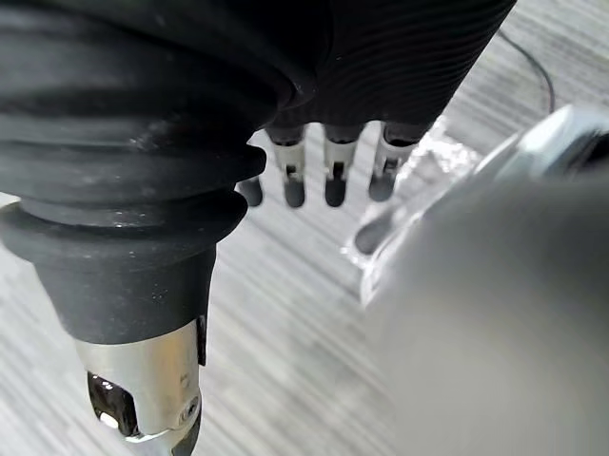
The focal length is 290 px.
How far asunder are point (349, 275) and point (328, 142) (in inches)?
19.27

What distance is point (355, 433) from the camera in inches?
23.75

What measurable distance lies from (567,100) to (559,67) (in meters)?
0.062

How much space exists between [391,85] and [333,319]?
1.873 ft

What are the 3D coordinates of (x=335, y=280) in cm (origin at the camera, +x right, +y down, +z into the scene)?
(8.1, 8.7, 59.8)

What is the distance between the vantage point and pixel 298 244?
0.612 metres

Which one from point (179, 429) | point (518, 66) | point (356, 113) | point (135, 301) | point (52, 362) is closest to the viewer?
point (135, 301)

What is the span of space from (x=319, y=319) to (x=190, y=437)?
1.600 ft

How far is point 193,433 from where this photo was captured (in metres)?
0.141

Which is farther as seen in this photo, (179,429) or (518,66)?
(518,66)

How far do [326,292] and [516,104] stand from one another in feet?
1.671

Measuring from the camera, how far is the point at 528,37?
52.2 centimetres

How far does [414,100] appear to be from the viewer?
0.080 meters

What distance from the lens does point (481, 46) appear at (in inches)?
2.65

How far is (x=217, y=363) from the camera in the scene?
0.668m

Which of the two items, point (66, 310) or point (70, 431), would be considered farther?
point (70, 431)

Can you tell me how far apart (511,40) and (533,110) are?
0.461 feet

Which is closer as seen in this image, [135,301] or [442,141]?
[135,301]

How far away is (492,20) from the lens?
60 mm

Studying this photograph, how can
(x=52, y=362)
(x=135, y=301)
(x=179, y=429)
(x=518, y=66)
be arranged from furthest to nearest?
(x=52, y=362) > (x=518, y=66) > (x=179, y=429) > (x=135, y=301)

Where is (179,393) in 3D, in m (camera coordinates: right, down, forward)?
(-0.035, 0.046, 0.086)

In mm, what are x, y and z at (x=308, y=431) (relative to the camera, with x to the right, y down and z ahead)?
(27, 420, 626)

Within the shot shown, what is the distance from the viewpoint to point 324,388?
2.010 ft
